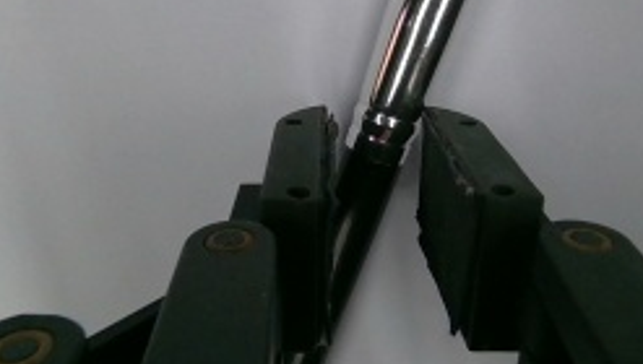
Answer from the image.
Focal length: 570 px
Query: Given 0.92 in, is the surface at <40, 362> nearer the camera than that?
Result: No
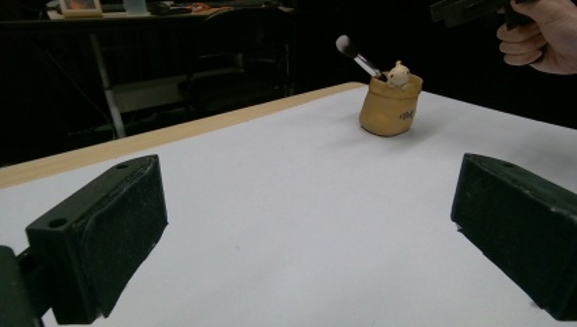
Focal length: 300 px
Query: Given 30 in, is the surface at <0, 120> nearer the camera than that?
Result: No
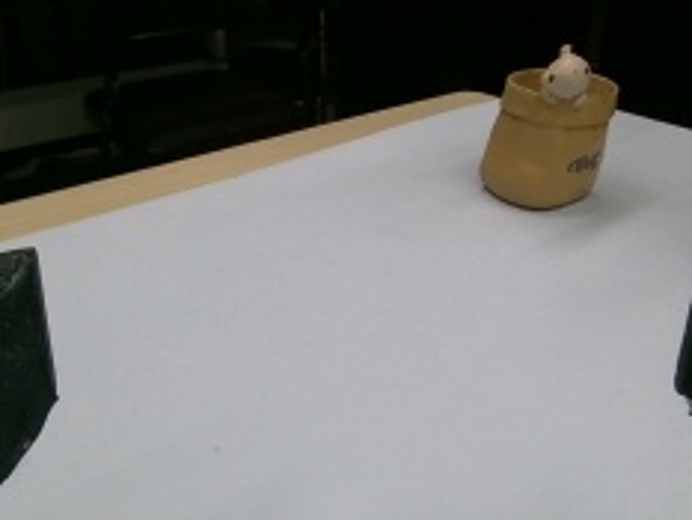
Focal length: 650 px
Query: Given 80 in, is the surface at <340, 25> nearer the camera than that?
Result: Yes
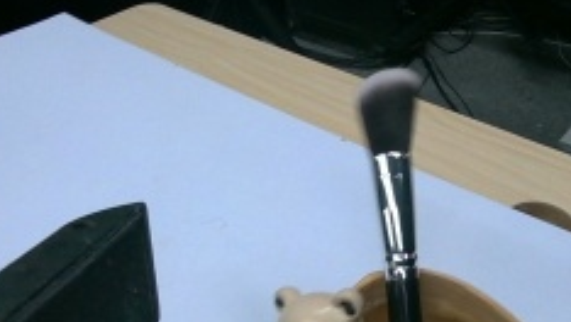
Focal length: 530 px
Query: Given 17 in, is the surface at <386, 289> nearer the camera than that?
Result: Yes
